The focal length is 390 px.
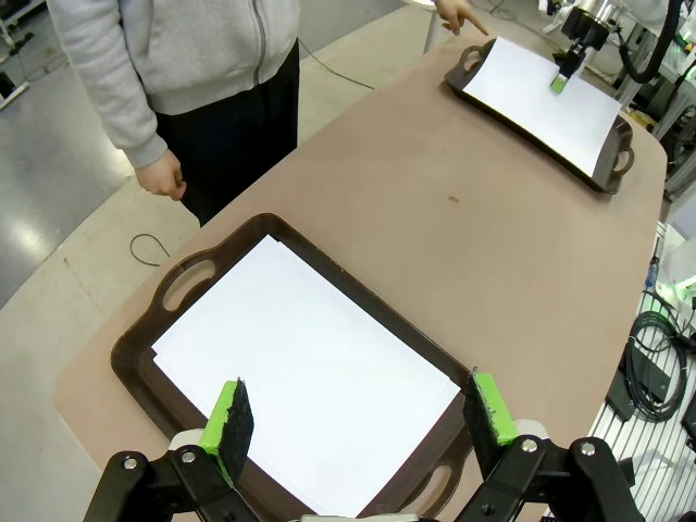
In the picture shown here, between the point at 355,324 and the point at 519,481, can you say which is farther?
the point at 355,324

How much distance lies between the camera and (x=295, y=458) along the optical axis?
1.293 feet

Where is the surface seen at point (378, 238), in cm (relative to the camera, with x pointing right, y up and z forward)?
(4.6, 3.0, 53.3)

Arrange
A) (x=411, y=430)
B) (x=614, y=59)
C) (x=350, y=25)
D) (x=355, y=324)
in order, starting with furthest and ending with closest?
(x=614, y=59) > (x=350, y=25) > (x=355, y=324) > (x=411, y=430)

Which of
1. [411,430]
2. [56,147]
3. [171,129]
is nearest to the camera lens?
[411,430]

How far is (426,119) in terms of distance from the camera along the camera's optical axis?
2.132 ft

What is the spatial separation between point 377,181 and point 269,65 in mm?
278

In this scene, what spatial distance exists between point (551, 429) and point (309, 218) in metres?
0.43

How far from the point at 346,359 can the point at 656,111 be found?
2630mm

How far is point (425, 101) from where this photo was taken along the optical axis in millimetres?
671

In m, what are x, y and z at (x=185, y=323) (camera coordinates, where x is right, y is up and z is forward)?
(-0.197, -0.077, 0.454)

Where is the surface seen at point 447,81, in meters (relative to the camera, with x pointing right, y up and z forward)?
(0.189, 0.333, 0.659)

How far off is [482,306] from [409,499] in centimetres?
26.3

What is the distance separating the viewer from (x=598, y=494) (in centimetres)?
6.7

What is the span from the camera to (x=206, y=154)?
2.237ft

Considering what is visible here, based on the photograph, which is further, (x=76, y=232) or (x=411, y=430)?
(x=76, y=232)

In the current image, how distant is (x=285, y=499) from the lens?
372 millimetres

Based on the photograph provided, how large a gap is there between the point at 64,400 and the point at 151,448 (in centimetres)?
14.5

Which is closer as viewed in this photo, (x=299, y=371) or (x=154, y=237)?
(x=299, y=371)

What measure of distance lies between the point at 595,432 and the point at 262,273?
632 mm

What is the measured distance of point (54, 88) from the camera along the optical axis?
197.6 centimetres

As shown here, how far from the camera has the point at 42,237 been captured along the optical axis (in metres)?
1.47

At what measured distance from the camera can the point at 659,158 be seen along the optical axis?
69.5cm
